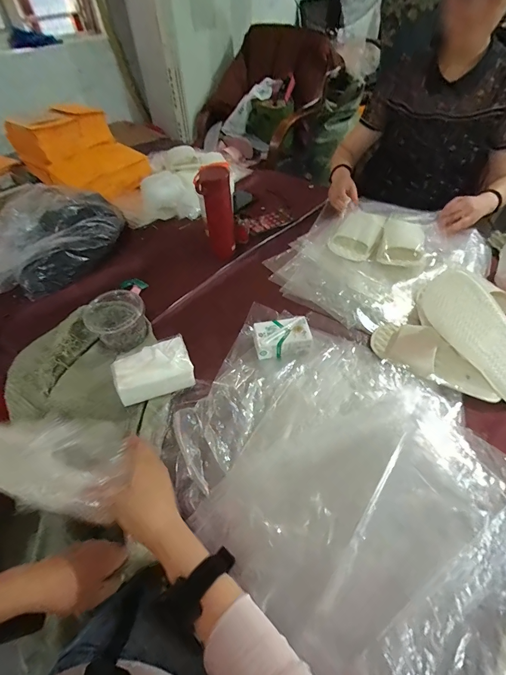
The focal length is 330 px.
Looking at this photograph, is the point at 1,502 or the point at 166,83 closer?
the point at 1,502

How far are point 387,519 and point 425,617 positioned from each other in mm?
107

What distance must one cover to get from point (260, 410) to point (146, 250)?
0.538 meters

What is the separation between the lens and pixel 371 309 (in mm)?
719

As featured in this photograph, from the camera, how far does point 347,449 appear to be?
1.632ft

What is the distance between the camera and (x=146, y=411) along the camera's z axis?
570 millimetres

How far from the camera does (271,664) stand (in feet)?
0.891

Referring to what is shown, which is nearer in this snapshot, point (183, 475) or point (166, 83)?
point (183, 475)

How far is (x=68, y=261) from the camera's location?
2.487ft

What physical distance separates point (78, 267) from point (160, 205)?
0.371 m

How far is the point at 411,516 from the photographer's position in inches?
18.09

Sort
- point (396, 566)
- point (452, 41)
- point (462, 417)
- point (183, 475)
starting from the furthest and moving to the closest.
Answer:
point (452, 41) > point (462, 417) > point (183, 475) > point (396, 566)

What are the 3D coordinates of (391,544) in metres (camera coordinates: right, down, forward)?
(0.185, 0.276, 0.446)

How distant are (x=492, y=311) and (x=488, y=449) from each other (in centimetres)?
23.0

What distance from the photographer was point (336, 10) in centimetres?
164.3

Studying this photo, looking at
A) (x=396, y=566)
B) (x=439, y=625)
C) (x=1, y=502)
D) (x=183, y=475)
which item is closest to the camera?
(x=439, y=625)

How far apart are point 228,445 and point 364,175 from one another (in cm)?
101.7

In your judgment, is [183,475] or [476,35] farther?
[476,35]

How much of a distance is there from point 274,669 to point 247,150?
6.121ft

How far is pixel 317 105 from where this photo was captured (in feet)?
5.454

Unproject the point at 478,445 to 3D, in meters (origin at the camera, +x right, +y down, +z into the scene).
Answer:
(0.355, 0.170, 0.526)

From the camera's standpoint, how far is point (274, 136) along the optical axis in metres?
1.547

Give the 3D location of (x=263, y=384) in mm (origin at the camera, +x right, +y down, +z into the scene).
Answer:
(20, 85, 606)
